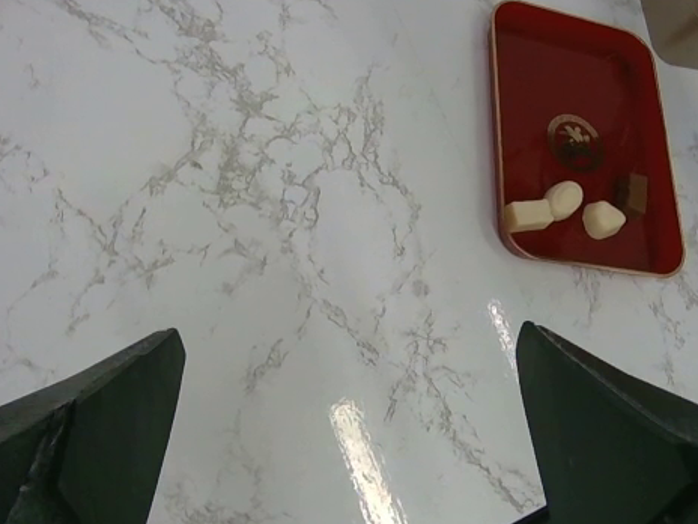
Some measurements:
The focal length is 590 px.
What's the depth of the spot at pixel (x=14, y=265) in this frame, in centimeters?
34.8 cm
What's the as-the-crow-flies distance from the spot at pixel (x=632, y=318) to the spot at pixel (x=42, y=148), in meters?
0.445 m
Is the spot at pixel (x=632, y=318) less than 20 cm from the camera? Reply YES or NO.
NO
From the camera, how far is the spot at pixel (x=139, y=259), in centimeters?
37.0 cm
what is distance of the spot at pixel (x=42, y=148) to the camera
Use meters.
0.375 m
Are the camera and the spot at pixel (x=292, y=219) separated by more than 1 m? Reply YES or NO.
NO
